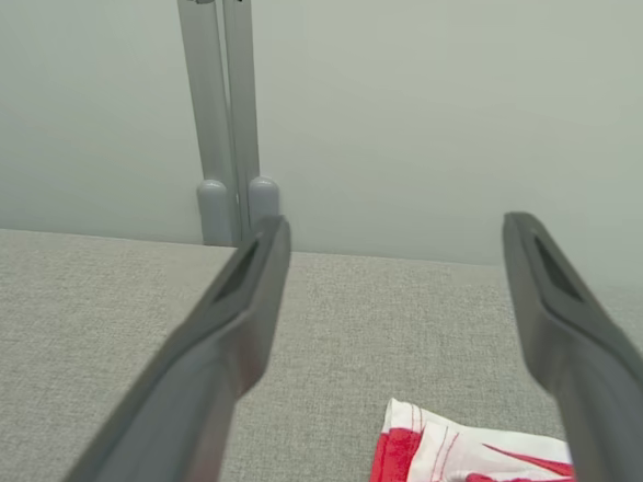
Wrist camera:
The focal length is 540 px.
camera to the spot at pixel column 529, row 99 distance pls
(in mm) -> I'd estimate 540 mm.
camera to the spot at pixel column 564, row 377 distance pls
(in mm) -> I'd estimate 77 mm.
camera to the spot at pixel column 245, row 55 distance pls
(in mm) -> I'd estimate 541 mm.
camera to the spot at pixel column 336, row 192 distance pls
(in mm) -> I'd estimate 648 mm.
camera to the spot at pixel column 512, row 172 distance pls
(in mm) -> I'd estimate 605 mm.
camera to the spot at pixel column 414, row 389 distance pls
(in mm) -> I'd estimate 306 mm.
